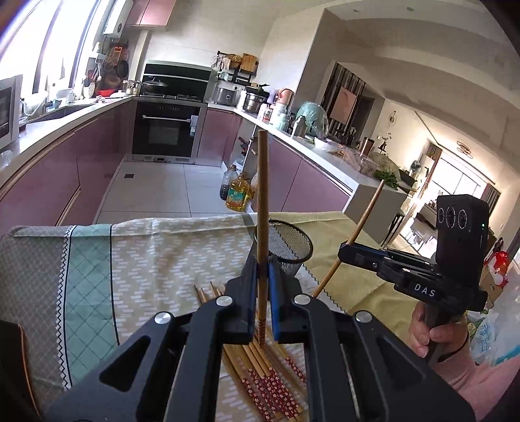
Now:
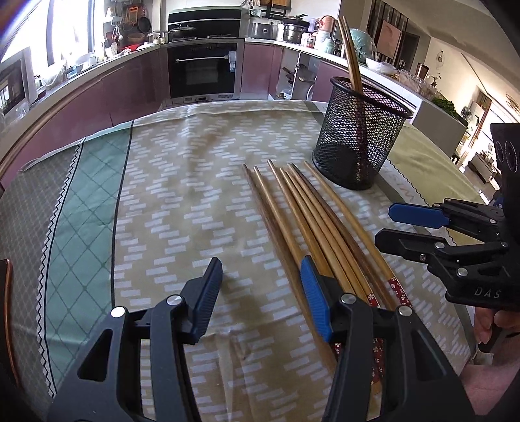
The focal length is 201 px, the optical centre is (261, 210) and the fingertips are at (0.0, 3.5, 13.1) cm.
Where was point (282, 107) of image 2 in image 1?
[223, 225]
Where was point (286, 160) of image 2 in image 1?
[222, 279]
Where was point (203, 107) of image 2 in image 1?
[163, 224]
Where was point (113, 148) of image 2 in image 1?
[98, 252]
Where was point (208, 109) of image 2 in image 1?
[167, 227]
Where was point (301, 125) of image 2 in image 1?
[237, 242]
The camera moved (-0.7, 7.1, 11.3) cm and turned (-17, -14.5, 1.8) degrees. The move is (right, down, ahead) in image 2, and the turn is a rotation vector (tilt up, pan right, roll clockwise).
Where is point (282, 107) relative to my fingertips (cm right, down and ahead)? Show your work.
Same point in image 1: (223, 225)
Lens distortion: too large to triangulate
Depth ≈ 27.8 cm
Right of the camera ≈ 3.2 cm
Down from the camera ≈ -15.8 cm
Offset = (right, down, depth) - fingertips = (3.2, -15.8, 27.8) - (0.0, 3.5, 13.1) = (3.2, -19.3, 14.7) cm
Is that point where the fingertips would close? no
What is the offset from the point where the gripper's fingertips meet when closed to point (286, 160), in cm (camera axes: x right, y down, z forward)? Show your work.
Same point in image 1: (222, 279)
Lens distortion: too large to triangulate
Depth ≈ 21.0 cm
Right of the camera ≈ 2.7 cm
Down from the camera ≈ -5.4 cm
Offset = (right, down, depth) - fingertips = (2.7, -5.4, 21.0) - (0.0, 3.5, 13.1) = (2.7, -8.9, 7.9) cm
Is that point where the fingertips would close? no
